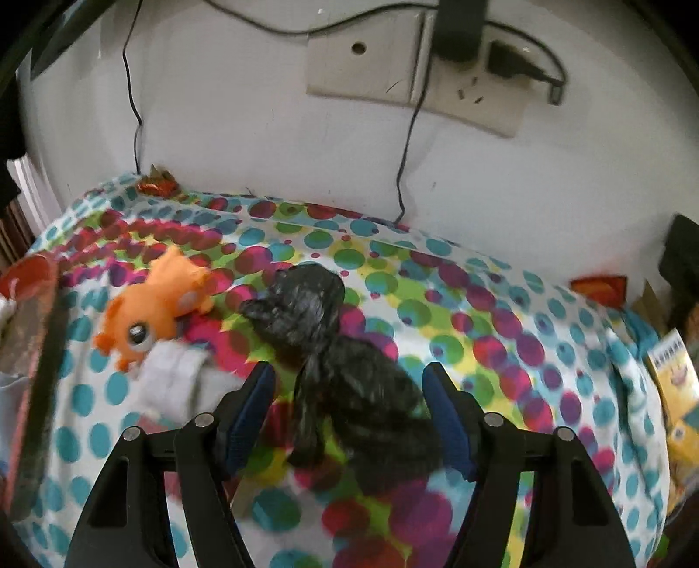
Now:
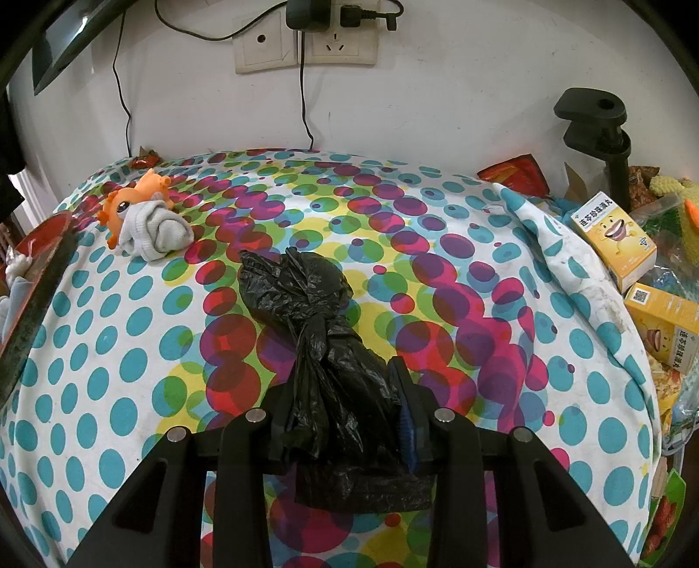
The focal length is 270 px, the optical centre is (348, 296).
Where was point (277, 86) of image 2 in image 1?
[368, 126]
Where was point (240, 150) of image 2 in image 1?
[296, 201]
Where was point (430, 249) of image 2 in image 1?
[553, 420]
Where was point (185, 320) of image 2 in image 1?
[300, 543]
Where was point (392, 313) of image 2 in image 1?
[525, 509]
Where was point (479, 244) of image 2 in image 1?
[583, 400]
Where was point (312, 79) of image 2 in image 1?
[422, 131]
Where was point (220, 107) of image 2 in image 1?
[272, 135]
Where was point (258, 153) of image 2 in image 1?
[325, 216]
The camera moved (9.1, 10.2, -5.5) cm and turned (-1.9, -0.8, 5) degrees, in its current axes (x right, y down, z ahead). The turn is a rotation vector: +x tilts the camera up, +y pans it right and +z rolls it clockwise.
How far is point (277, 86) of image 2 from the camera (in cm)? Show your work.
Match in image 1: (368, 126)
Lens distortion: too large to triangulate
Depth ≈ 24.0 cm
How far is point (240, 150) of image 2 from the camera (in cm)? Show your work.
Match in image 1: (296, 201)
Lens distortion: too large to triangulate
Depth ≈ 31.9 cm
